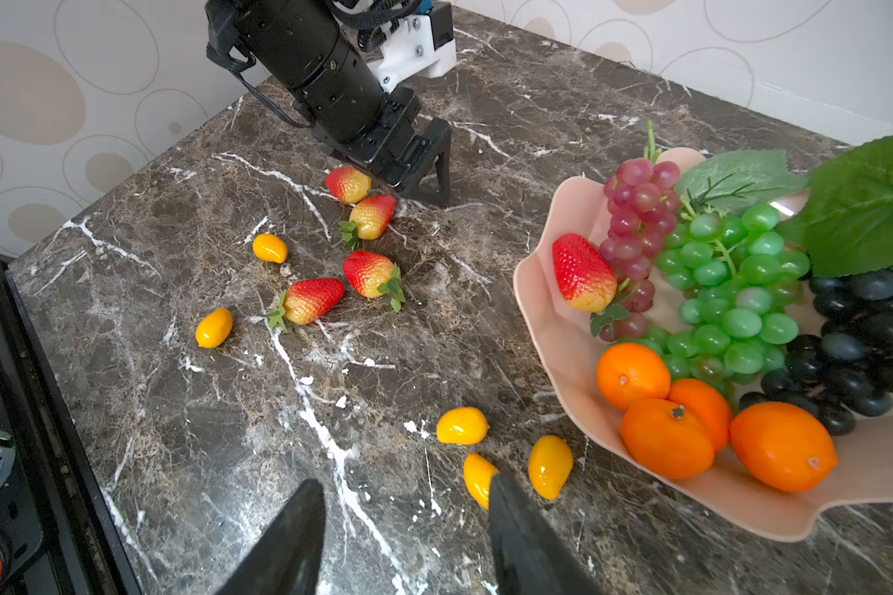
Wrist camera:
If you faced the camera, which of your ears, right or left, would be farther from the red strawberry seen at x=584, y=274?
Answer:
right
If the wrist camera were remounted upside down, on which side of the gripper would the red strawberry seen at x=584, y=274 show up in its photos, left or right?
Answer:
left
